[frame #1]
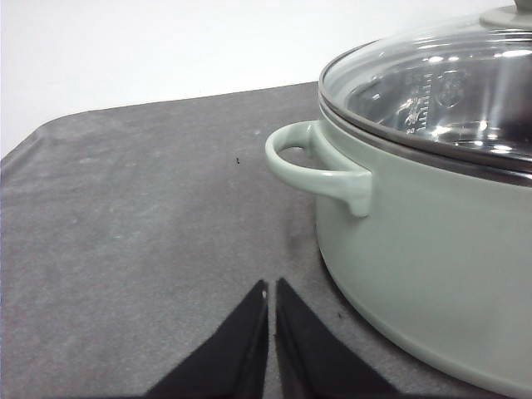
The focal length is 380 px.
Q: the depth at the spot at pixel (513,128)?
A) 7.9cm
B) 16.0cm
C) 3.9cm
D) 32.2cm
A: D) 32.2cm
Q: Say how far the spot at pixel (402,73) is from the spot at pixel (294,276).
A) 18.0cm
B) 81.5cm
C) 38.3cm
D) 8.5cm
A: A) 18.0cm
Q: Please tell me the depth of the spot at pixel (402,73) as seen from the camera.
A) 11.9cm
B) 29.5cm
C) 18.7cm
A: B) 29.5cm
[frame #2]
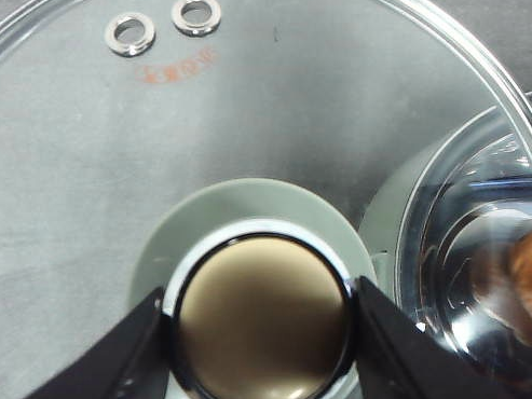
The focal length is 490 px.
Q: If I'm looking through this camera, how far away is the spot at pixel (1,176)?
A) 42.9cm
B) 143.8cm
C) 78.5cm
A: A) 42.9cm
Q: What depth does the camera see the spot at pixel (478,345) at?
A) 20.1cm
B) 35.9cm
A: B) 35.9cm
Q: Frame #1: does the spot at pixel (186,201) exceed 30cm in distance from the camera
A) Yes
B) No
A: A) Yes
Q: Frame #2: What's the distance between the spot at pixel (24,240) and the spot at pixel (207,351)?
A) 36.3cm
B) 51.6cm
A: A) 36.3cm
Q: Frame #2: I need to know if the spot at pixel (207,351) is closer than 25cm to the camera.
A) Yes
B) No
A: A) Yes
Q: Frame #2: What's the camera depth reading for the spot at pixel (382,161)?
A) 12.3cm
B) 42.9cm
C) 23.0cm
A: B) 42.9cm
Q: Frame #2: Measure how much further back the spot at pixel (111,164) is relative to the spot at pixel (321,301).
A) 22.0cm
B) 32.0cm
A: B) 32.0cm
